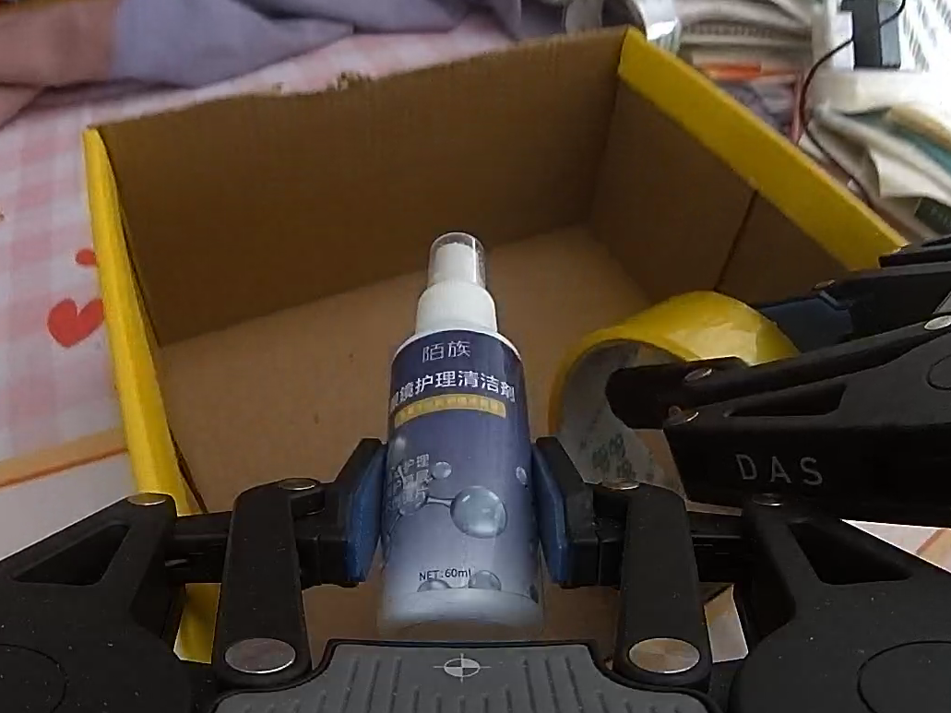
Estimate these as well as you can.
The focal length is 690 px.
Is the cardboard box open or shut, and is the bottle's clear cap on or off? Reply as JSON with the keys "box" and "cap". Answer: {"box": "open", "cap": "on"}
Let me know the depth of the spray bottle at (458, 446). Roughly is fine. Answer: 0.13 m
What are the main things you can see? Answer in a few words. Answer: Spray bottle, tape roll, cardboard box, grippers, checked cloth
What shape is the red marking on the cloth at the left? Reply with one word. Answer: Heart
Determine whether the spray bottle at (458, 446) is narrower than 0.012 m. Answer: no
